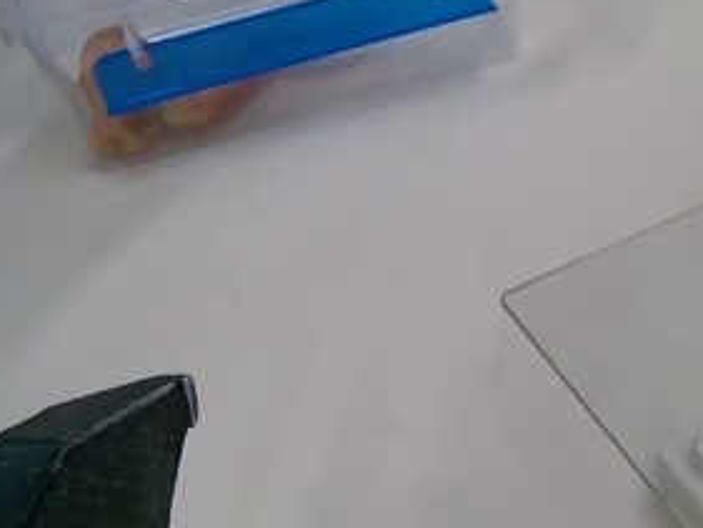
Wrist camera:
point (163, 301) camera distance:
33.8 centimetres.
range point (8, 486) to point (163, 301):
26.6 centimetres.
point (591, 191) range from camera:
33.0 centimetres.
